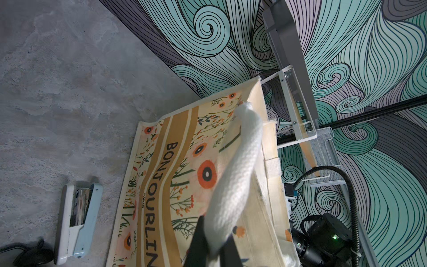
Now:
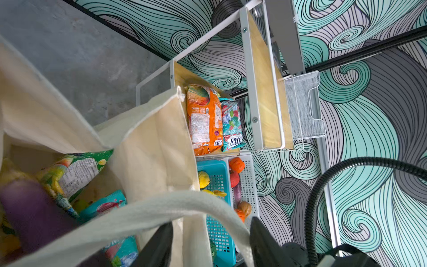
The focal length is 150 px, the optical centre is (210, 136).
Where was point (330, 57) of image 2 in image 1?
[338, 118]
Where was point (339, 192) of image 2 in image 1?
[380, 247]
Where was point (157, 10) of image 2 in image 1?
[215, 76]
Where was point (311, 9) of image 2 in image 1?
[318, 82]
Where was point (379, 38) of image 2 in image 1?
[375, 106]
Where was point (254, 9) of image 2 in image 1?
[285, 73]
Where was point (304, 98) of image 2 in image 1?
[321, 148]
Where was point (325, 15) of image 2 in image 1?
[329, 86]
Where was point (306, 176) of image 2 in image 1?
hidden
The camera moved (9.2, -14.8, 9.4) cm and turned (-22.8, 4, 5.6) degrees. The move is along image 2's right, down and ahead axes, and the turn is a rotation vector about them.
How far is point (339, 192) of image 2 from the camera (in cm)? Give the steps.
Match in image 1: (380, 247)
Lens distortion: small, but non-square pixels can throw off triangulation
Depth by eye ≈ 64.1 cm
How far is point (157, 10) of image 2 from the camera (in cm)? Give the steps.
Match in image 1: (215, 76)
Lens distortion: small, but non-square pixels can throw off triangulation
Depth by eye ≈ 40.1 cm
